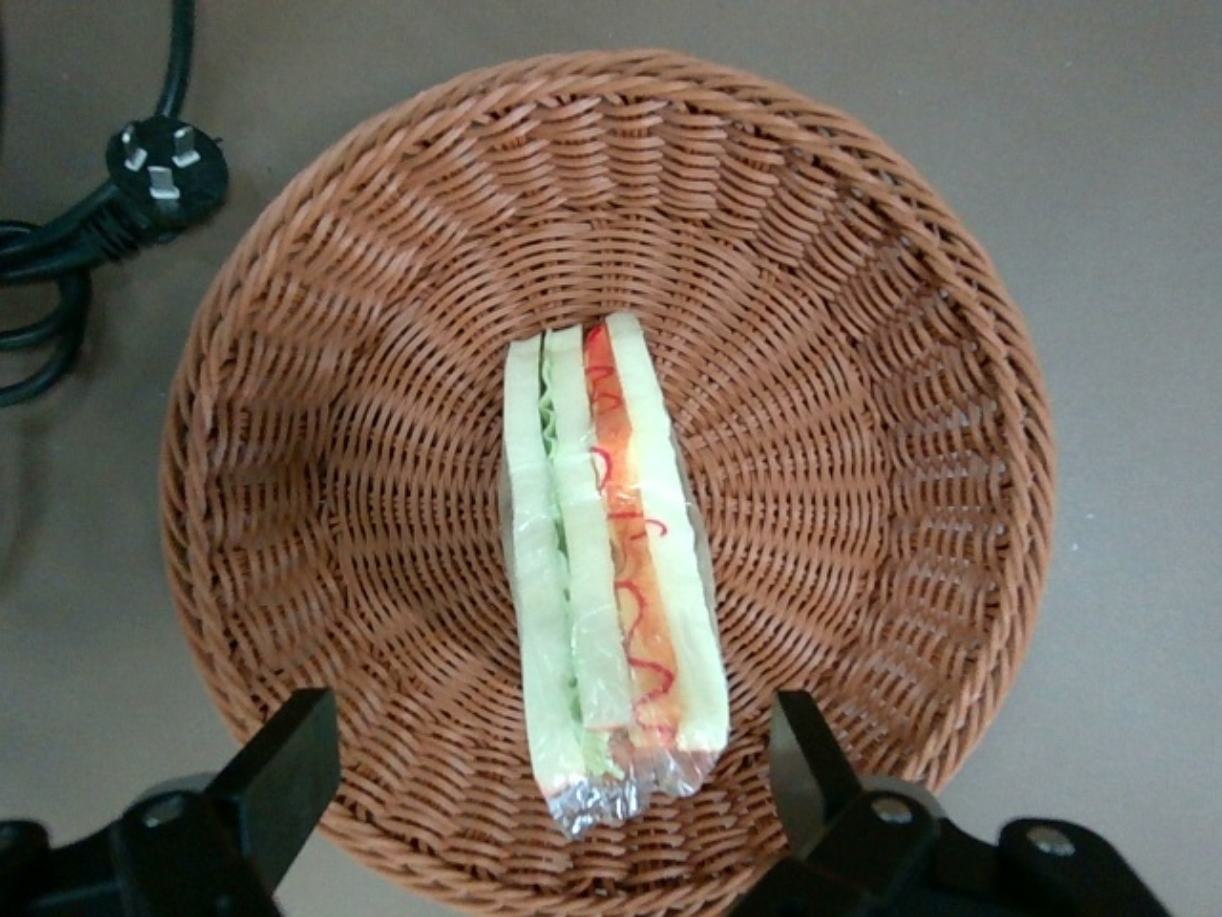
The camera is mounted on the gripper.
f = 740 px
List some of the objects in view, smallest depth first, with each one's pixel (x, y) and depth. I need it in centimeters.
- wrapped sandwich: [625, 686]; 17.9 cm
- black power plug: [168, 176]; 25.1 cm
- brown wicker basket: [854, 388]; 27.7 cm

